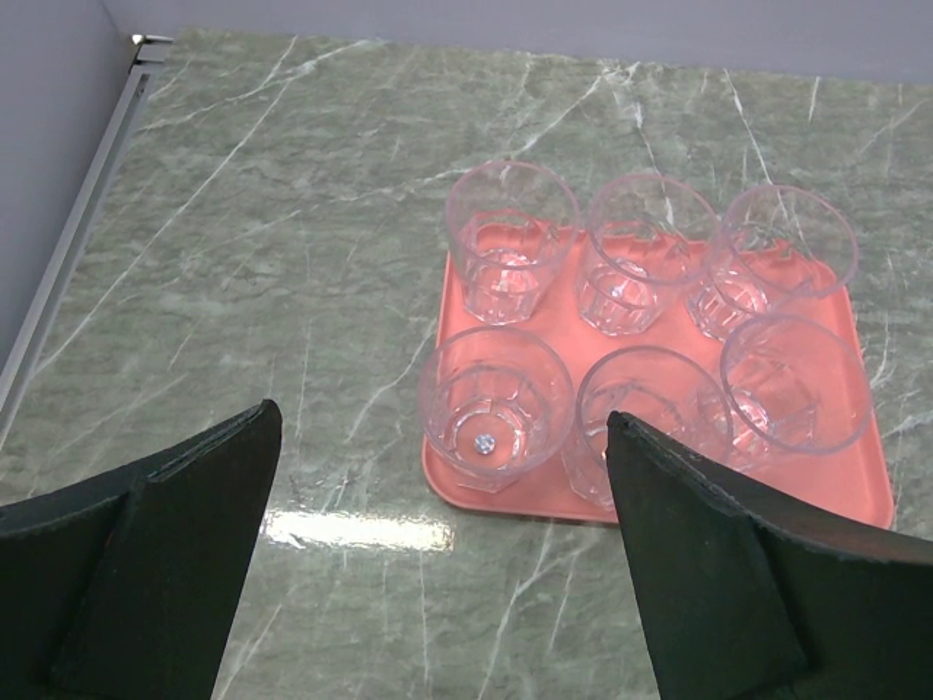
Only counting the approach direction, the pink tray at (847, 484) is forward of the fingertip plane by 9.5 cm.
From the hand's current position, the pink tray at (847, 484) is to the right.
